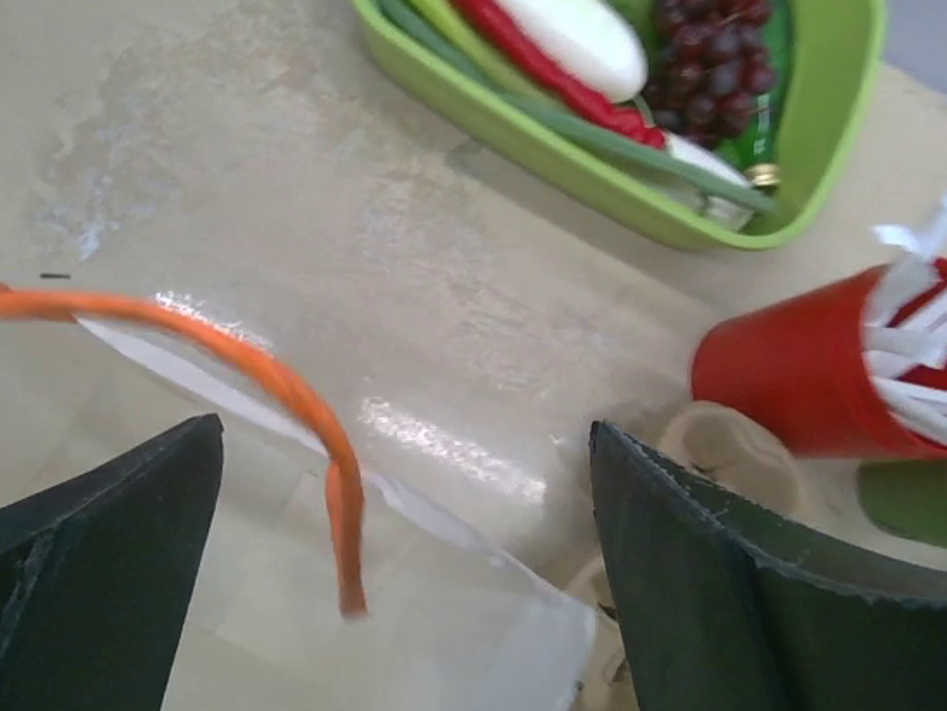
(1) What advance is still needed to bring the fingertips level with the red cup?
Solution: About 16.3 cm along the axis.
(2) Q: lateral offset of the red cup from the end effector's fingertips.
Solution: 21.1 cm right, more or less.
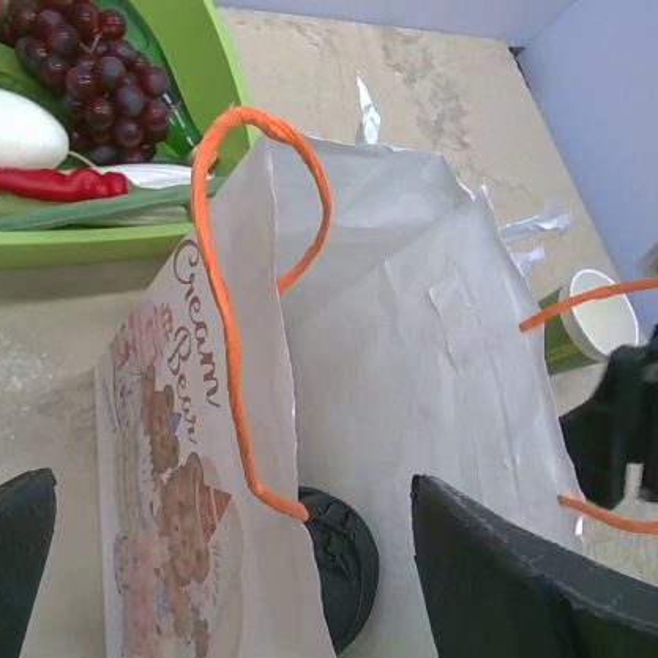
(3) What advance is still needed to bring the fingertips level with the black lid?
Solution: About 6.8 cm along the axis.
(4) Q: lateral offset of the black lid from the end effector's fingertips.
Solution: 5.2 cm right, more or less.
